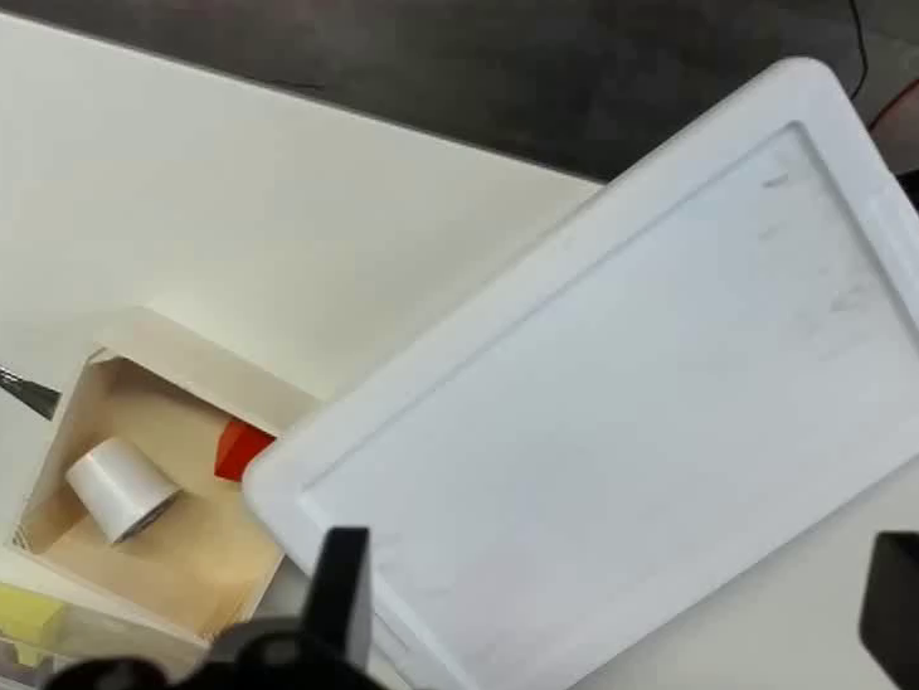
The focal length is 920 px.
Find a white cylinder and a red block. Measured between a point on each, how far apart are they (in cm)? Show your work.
White cylinder: pixel (120, 489), depth: about 47.7 cm
Red block: pixel (243, 447), depth: about 48.0 cm
Difference across the image: about 6.7 cm
Depth difference = 48.0 - 47.7 = 0.3 cm
Total distance = sqrt(difference across the image^2 + depth difference^2) = sqrt(6.7^2 + 0.3^2) = 6.7 cm
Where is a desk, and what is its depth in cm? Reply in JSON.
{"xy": [336, 249], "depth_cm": 47.6}
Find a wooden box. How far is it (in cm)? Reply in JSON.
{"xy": [210, 363], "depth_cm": 47.9}
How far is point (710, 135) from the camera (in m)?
0.408
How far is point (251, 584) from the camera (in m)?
0.541
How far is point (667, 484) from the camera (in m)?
0.461
